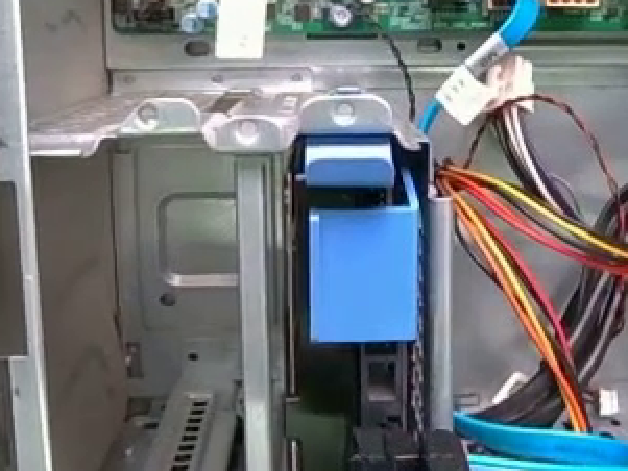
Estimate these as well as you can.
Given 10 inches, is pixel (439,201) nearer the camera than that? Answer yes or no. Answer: Yes.
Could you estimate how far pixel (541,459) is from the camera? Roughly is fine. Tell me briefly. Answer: 9 inches.
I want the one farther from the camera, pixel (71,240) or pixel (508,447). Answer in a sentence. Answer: Pixel (71,240) is farther.
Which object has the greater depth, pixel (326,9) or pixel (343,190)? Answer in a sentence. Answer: Pixel (326,9) sits farther back.
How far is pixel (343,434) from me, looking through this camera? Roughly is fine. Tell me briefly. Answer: 7 inches or so.
